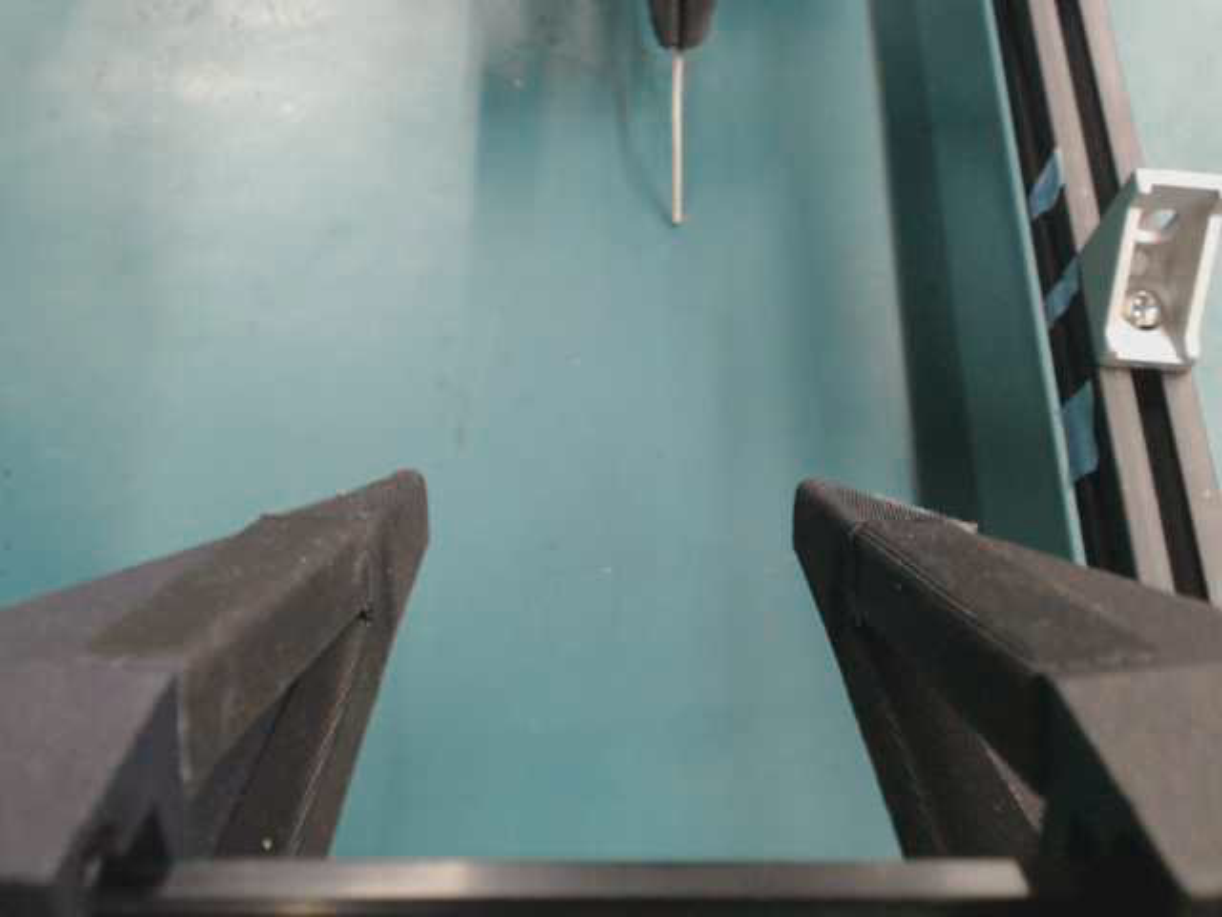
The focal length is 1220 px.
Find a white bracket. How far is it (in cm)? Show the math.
Location: (1156, 266)
Edge pixels: (1140, 367), (1154, 171)
Size in pixels = √((1154 − 1140)² + (367 − 171)²) = 196 px
Actual size ≈ 3.8 cm
Distance from the camera = focal length × actual size ÷ size in pixels = 1220 × 3.8 ÷ 196 = 23.7 cm
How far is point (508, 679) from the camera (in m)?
0.243
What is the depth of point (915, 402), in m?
0.277
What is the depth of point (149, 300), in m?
0.279
